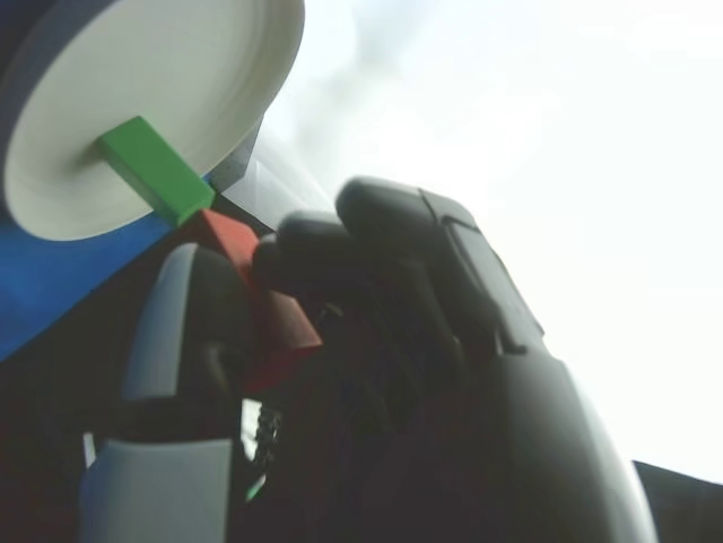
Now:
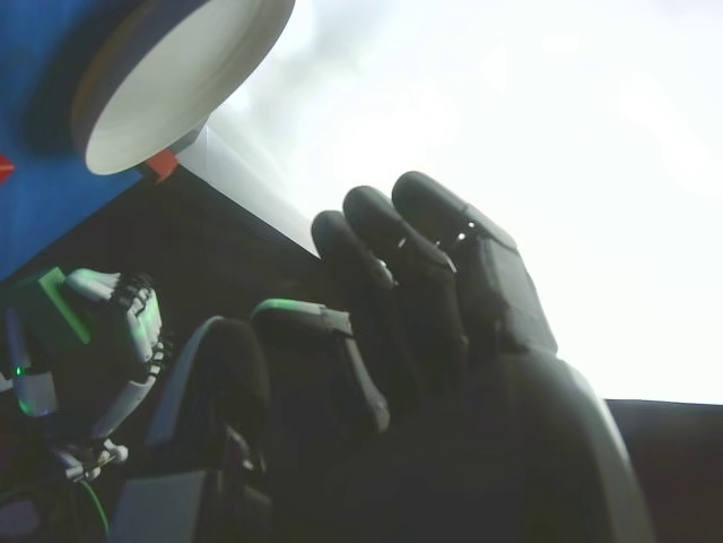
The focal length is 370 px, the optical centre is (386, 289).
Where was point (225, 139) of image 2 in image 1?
[272, 169]
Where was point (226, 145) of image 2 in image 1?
[273, 175]
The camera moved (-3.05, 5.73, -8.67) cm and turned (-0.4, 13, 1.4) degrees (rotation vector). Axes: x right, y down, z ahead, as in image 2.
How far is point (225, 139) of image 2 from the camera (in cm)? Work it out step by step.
Match in image 1: (272, 169)
Lens distortion: small
Corrected for the turn = (272, 169) rotated by (0.4, -13, -1.4) degrees = (167, 157)
Parallax in x = 167 - 225 = -58 px
Pixels from centre = 167 - 386 = -219 px
Depth = (focal length * move right - pixels from centre * move ahead) / parallax = (370 * (-3.05) - (-219) * (-8.67)) / (-58) = (-1128.5 - 1898.73) / (-58) = -3027.23 / (-58) = 52.2 cm
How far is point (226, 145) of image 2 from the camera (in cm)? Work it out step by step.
Match in image 1: (273, 175)
Lens distortion: small
Corrected for the turn = (273, 175) rotated by (0.4, -13, -1.4) degrees = (169, 164)
Parallax in x = 169 - 226 = -57 px
Pixels from centre = 169 - 386 = -217 px
Depth = (focal length * move right - pixels from centre * move ahead) / parallax = (370 * (-3.05) - (-217) * (-8.67)) / (-57) = (-1128.5 - 1881.39) / (-57) = -3009.89 / (-57) = 52.8 cm
